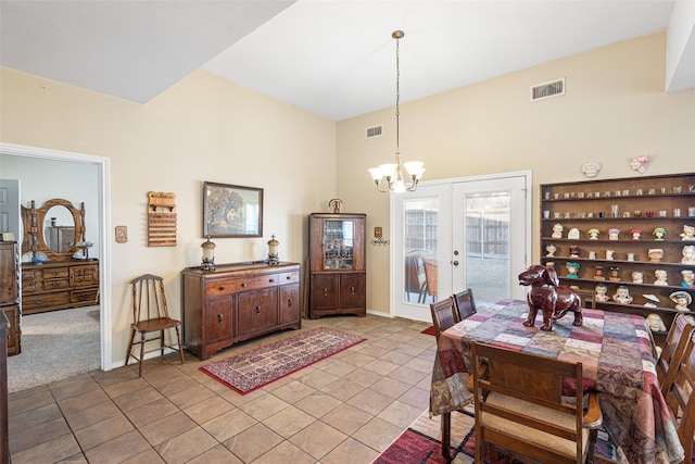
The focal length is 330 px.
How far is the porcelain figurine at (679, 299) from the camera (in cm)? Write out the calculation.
Edges: (669, 298), (693, 298)
Actual size ≈ 23.2 cm
Apparent size = 693 - 669 = 24 px
Depth = focal length · actual size / apparent size = 330 · 23.2 / 24 = 319.0 cm
